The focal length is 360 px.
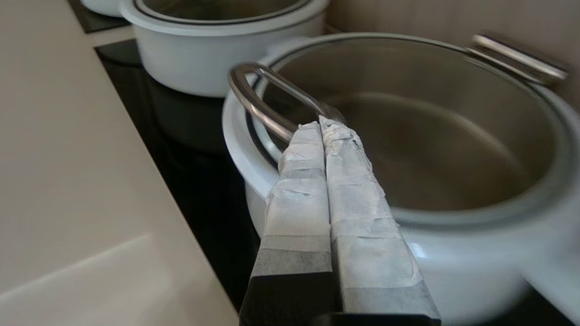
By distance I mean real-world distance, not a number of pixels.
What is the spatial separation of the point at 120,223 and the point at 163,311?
118 mm

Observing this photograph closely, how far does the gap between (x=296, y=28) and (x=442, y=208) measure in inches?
12.83

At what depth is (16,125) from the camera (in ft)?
1.665

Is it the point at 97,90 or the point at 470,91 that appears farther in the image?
the point at 97,90

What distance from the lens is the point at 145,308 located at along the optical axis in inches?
12.16

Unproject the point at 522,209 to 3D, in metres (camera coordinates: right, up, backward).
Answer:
(0.164, -0.033, -0.252)

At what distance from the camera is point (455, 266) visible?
23.8 cm

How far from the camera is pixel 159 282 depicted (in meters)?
0.327

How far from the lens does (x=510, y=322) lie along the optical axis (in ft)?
0.970

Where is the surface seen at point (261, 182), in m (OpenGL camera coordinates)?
(-0.022, -0.014, -0.269)

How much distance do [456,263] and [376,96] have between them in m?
0.289

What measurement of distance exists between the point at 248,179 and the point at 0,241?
0.282 metres

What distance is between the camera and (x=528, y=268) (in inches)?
9.68

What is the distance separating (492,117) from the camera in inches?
14.98

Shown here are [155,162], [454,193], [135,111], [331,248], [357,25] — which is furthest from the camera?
[357,25]

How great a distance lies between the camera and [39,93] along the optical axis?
1.875 feet

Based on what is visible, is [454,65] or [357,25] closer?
[454,65]
